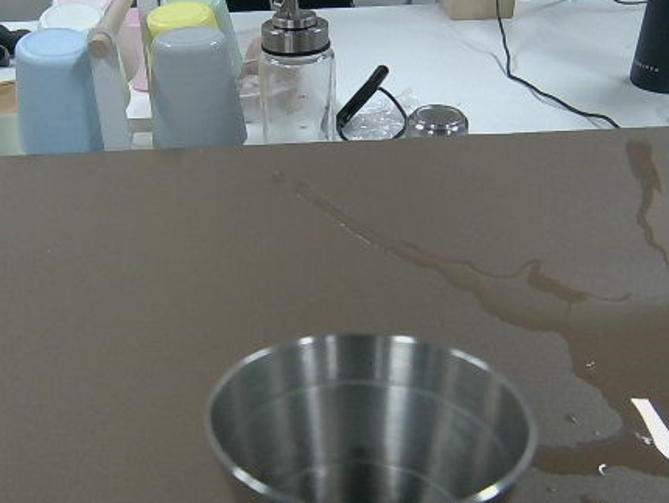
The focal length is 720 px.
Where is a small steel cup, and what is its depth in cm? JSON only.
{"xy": [371, 450], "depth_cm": 21.5}
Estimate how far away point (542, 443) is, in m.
0.285
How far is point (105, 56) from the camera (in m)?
0.495
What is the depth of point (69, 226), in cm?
42.6
